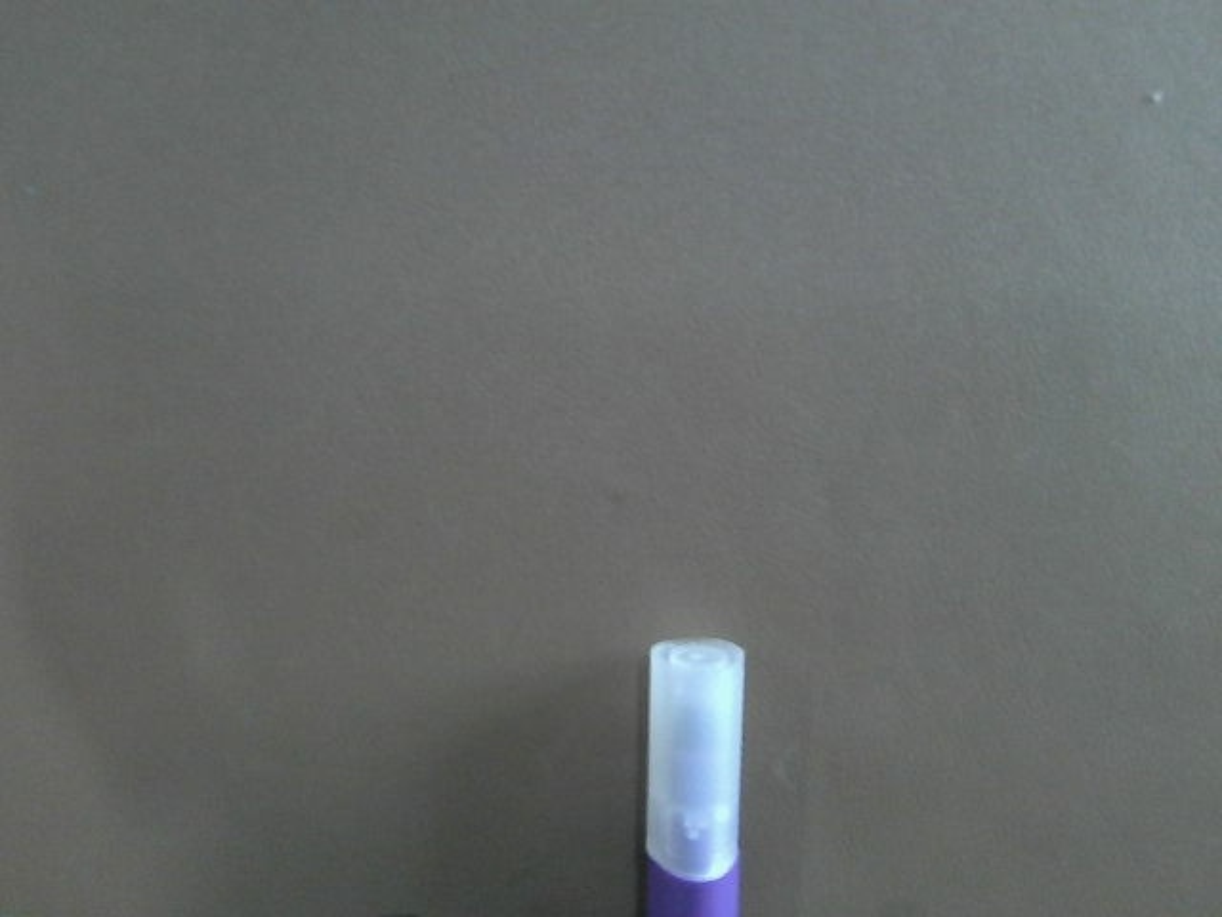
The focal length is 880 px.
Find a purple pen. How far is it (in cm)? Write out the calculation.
Pixel: (694, 673)
Opposite edges: (647, 776), (739, 778)
Size in the image = √((739 - 647)² + (778 - 776)²) = 92 px
Real size ≈ 1.5 cm
Depth = focal length × real size / size in the image = 880 × 1.5 / 92 = 14.3 cm
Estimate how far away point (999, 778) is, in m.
0.158
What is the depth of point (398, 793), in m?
0.155
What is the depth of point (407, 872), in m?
0.156
